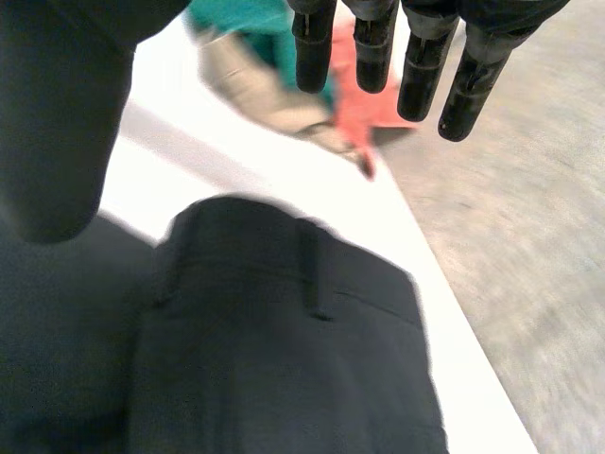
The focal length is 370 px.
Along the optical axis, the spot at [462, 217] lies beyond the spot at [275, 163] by 24 cm.
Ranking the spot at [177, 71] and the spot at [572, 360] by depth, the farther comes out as the spot at [572, 360].
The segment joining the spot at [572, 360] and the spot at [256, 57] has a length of 58 cm.
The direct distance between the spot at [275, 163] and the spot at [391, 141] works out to 49 cm.
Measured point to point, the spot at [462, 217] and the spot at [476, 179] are 8 cm apart.
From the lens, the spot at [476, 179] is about 69 cm away.
